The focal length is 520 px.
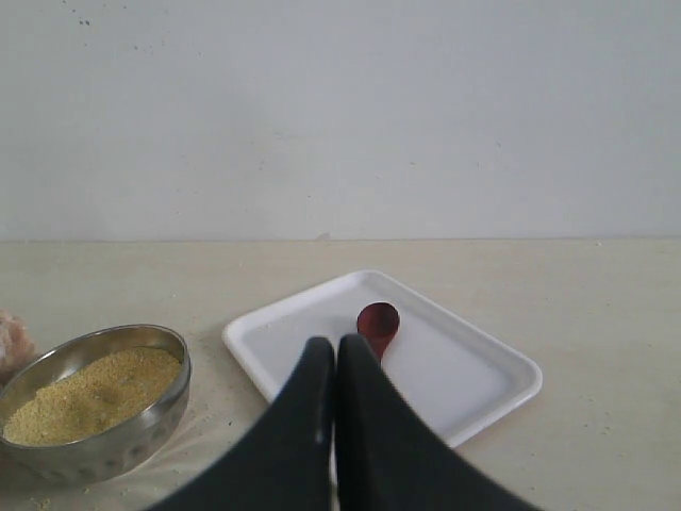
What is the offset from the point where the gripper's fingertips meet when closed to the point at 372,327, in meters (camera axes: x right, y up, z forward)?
(0.034, -0.058, 0.382)

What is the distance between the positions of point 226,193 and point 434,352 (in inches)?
15.64

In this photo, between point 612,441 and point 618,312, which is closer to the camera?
point 612,441

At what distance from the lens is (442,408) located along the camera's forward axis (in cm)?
41.3

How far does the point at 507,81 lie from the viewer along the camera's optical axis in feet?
1.929

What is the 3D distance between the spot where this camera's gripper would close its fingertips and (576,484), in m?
0.296

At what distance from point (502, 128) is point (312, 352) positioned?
0.563m

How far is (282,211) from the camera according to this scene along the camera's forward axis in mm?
734

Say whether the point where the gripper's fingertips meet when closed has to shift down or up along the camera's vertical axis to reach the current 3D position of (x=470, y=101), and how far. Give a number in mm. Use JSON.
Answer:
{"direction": "up", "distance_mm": 184}

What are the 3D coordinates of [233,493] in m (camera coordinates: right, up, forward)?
(-0.012, -0.030, 0.062)

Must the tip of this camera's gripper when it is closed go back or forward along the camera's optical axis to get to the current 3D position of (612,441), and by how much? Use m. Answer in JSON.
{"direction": "forward", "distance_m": 0.247}

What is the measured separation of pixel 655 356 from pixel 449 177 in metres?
0.302

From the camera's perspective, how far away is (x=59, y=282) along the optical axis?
2.330ft

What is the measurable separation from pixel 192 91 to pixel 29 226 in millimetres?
394

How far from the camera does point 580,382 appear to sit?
42.3 centimetres

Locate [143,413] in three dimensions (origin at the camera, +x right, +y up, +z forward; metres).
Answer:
(-0.130, -0.120, 0.353)

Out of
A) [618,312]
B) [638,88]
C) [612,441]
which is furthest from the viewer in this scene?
[638,88]

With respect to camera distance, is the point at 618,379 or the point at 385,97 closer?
the point at 618,379

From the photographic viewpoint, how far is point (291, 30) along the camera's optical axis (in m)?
0.615

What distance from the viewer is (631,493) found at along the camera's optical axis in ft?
1.078

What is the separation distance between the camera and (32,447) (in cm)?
33.6

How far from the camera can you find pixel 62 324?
23.81 inches

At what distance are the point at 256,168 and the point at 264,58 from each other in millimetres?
147

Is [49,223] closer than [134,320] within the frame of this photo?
No

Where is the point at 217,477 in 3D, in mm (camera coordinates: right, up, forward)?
(-15, -30, 65)

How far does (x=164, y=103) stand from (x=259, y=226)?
206mm

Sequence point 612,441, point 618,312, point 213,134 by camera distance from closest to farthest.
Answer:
point 612,441 < point 618,312 < point 213,134
